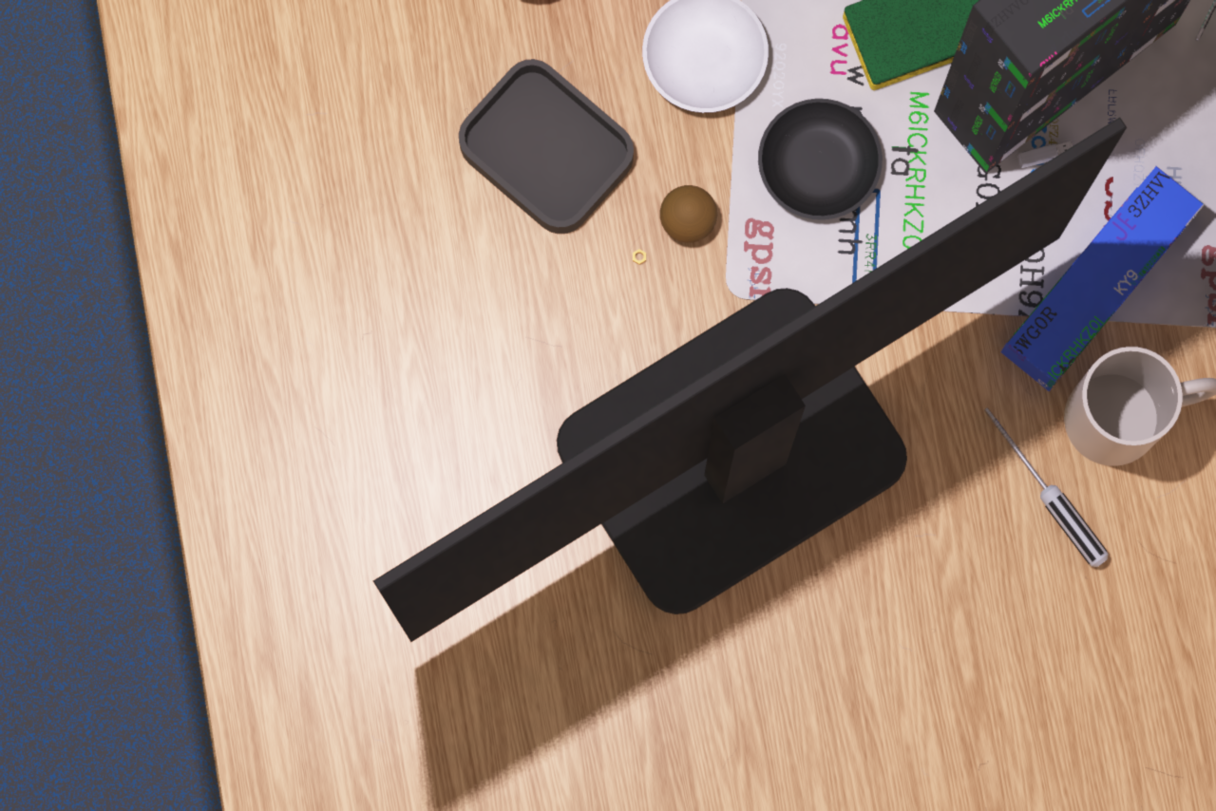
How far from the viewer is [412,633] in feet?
7.98

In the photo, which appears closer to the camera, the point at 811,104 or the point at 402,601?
the point at 402,601

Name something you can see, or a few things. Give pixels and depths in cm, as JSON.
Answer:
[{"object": "bowl", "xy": [820, 159], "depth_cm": 260.9}, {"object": "mug", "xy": [1128, 405], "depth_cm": 258.2}]

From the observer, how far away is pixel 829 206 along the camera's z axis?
2.60 metres

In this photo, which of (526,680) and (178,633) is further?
(178,633)

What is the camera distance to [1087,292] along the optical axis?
2.56 metres

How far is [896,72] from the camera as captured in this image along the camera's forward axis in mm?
2599

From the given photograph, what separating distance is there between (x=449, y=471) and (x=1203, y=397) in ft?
1.81

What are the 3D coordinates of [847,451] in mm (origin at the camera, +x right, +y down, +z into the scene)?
(176, 34, 2568)

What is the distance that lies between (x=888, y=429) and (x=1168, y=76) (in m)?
0.34

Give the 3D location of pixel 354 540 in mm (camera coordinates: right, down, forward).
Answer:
(-186, 99, 2571)

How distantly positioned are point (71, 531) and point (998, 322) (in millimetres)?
1091

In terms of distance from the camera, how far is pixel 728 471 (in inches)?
94.70

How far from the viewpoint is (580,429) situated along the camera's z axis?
257.1 cm

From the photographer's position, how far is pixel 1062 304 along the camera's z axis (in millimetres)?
2555

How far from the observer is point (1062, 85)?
8.133ft

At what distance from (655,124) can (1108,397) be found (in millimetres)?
393
